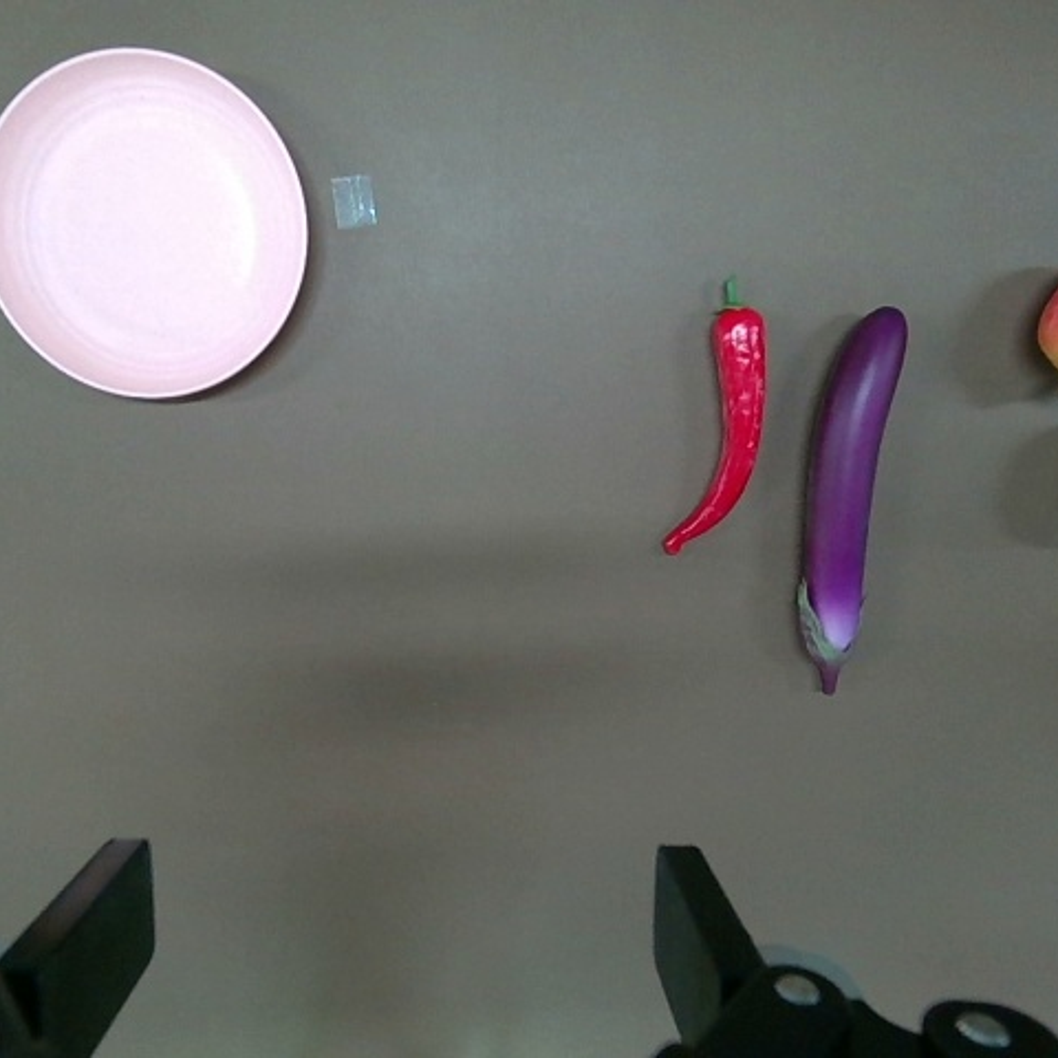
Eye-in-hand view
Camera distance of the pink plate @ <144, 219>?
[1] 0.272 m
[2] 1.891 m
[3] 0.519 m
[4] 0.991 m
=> 3
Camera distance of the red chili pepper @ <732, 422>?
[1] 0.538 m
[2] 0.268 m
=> 1
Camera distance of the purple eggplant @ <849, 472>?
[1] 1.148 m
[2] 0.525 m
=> 2
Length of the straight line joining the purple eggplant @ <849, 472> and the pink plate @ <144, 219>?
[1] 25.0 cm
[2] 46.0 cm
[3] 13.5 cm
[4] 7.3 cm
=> 2
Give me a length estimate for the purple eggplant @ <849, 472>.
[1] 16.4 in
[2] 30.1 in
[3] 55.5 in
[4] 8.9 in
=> 4
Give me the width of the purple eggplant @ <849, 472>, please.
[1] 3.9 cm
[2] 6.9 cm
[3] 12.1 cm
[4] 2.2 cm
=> 1
